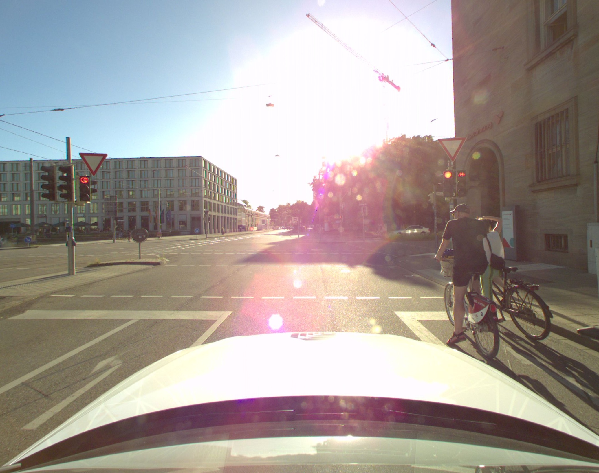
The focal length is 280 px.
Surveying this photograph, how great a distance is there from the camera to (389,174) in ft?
134

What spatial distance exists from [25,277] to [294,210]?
223 feet

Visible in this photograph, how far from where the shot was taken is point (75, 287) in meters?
7.76

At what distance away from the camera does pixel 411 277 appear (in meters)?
8.60

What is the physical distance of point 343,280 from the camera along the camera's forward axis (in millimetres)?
8271

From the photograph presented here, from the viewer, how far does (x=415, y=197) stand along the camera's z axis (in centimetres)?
4678

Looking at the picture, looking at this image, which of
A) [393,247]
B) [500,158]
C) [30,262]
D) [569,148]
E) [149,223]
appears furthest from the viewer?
[149,223]

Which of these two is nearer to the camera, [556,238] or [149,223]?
[556,238]

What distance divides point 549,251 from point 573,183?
2.18 m

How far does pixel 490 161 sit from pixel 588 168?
6482 millimetres

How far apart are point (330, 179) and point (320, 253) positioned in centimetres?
3626

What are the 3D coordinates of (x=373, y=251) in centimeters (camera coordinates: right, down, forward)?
(454, 89, 1705)

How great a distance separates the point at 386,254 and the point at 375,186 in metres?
28.9

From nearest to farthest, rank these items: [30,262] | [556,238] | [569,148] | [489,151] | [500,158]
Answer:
[569,148], [556,238], [500,158], [489,151], [30,262]

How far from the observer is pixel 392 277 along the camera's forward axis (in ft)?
28.8

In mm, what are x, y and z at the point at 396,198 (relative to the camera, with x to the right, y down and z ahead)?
(14714, -5625, 41801)

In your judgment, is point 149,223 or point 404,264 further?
point 149,223

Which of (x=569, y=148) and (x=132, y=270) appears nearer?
(x=569, y=148)

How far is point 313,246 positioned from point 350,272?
11.8 meters

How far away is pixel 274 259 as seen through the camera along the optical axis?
13.7 m

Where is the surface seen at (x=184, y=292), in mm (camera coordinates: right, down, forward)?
(-2786, 1332, 6977)

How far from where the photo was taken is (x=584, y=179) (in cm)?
732

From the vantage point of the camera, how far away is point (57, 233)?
79854 mm
